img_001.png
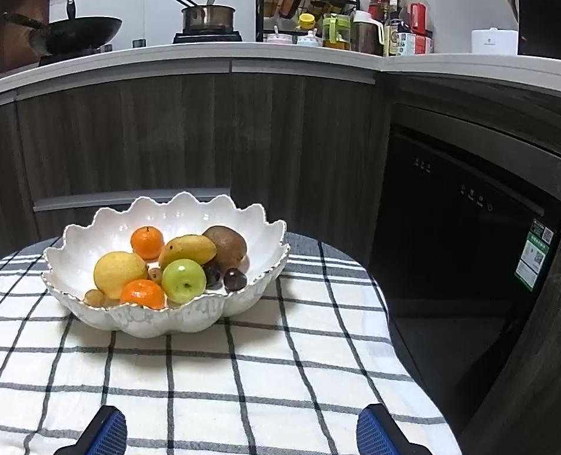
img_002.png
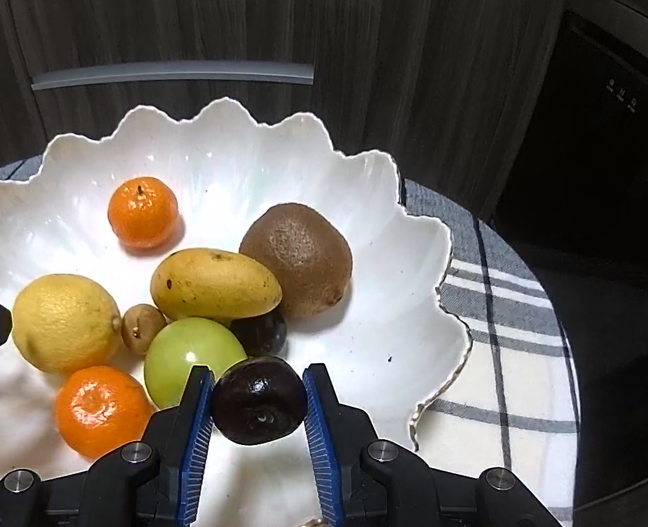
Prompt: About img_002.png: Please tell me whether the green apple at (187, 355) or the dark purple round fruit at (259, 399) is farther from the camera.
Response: The green apple.

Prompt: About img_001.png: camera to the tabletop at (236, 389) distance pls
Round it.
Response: ~28 cm.

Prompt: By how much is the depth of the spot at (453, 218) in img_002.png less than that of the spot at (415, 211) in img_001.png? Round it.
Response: 44 cm.

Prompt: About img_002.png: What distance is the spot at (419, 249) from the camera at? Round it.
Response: ~20 cm.

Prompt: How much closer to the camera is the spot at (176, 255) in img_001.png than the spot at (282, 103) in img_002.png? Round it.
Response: 28 cm.

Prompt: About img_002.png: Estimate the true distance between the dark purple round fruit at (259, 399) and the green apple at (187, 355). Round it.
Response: ~6 cm.

